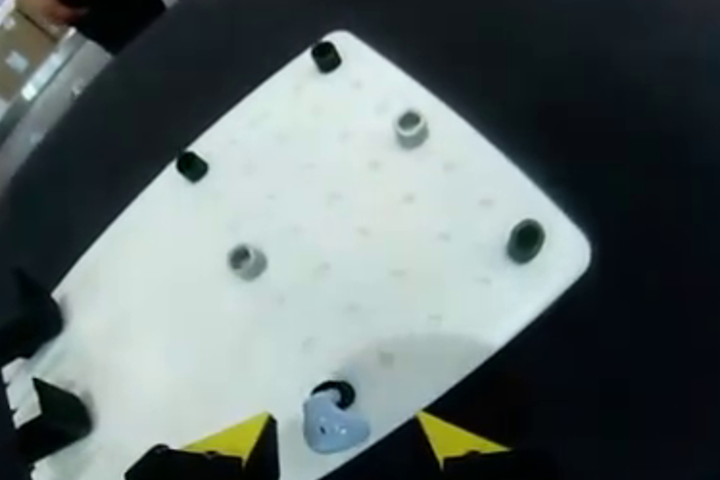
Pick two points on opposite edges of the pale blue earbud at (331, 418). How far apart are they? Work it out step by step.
Actual span ~ 1.5 cm
Edges: (302, 427), (356, 411)
Span in pixels = sqrt((356 - 302)**2 + (427 - 411)**2) = 56 px
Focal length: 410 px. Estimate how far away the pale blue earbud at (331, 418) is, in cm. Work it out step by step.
Depth = focal length * actual span / span in pixels = 410 * 1.5 / 56 = 11.0 cm
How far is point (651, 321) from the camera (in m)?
0.114
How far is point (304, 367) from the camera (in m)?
0.138
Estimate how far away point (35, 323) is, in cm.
16.0
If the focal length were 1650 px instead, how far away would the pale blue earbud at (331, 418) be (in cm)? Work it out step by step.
Depth = focal length * actual span / span in pixels = 1650 * 1.5 / 56 = 44.2 cm
